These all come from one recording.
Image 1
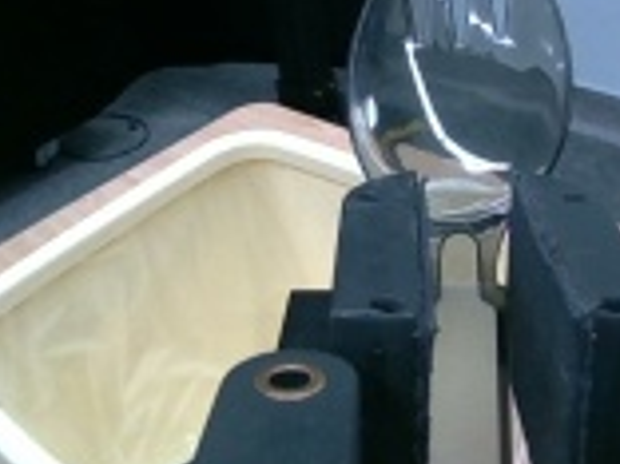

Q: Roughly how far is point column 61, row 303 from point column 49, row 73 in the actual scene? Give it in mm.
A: Approx. 1568 millimeters.
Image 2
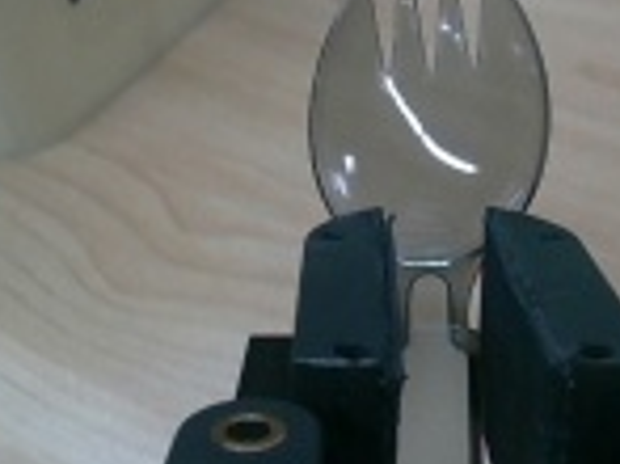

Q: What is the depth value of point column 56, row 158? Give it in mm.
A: Approx. 288 millimeters.
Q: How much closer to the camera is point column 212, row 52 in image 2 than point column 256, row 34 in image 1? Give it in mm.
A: 1637 millimeters.
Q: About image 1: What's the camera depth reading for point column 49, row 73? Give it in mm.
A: Approx. 1793 millimeters.
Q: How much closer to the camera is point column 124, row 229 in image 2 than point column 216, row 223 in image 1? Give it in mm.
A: 102 millimeters.
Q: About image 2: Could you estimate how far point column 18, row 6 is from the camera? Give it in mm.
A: Approx. 257 millimeters.
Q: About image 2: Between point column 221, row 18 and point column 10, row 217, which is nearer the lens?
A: Point column 10, row 217.
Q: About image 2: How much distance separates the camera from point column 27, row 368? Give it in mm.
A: Approx. 236 millimeters.
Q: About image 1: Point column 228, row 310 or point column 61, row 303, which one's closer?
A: Point column 61, row 303.
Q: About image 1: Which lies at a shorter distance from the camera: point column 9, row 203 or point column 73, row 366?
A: Point column 73, row 366.
